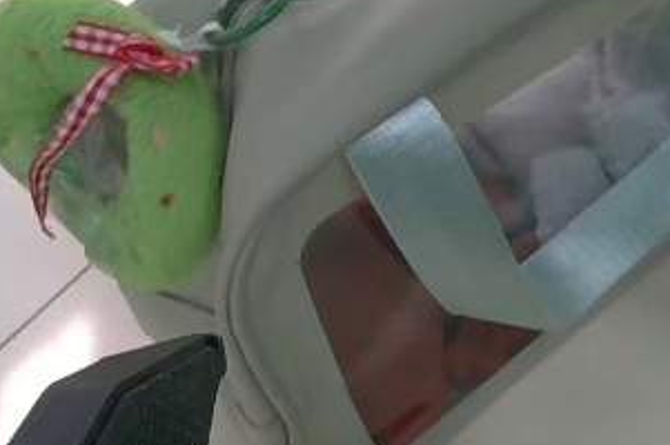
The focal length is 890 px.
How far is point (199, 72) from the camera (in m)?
0.204
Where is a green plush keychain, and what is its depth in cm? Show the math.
Position in the image: (87, 105)
Edges: (30, 185), (196, 66)
Size in pixels = sqrt((196 - 30)^2 + (185 - 66)^2) = 204 px
Real size: about 4.9 cm
Distance = focal length * real size / size in pixels = 890 * 4.9 / 204 = 21.4 cm
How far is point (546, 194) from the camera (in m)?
0.293
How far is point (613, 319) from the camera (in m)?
0.320
